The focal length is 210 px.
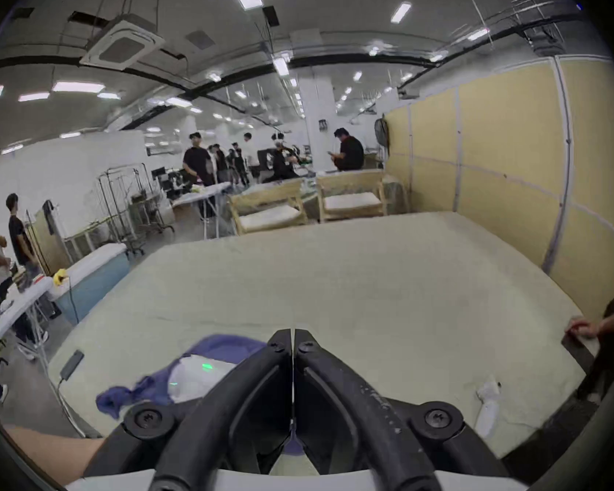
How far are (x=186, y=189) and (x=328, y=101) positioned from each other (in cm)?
539.2

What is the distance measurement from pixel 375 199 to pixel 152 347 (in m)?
1.745

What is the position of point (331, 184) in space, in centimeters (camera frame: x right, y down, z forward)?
(18.1, -43.4, 144.8)

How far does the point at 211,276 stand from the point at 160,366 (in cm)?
45.8

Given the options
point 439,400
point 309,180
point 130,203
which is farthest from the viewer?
point 130,203

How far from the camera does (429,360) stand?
0.368 m

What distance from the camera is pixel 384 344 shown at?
439 mm

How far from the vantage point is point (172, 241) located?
2.995 m

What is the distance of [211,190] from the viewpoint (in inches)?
76.26

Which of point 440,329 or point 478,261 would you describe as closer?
point 440,329

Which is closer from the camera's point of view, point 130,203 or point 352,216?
point 352,216

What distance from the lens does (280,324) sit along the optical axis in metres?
0.547

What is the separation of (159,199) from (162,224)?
1.073 m

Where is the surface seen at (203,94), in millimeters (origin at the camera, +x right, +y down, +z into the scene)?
(-3287, -4916, 4991)

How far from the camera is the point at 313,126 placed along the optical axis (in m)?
5.978

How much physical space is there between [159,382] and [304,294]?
508 mm

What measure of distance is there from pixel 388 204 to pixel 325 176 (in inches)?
37.58

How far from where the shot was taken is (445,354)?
369 millimetres

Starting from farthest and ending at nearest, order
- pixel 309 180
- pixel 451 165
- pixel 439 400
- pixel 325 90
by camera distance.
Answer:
pixel 325 90
pixel 309 180
pixel 451 165
pixel 439 400

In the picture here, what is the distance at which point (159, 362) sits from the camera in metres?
0.427

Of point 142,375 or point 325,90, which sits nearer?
point 142,375

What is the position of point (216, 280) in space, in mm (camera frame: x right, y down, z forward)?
(-371, 144, 796)

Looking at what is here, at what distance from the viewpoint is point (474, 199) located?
121.1 centimetres
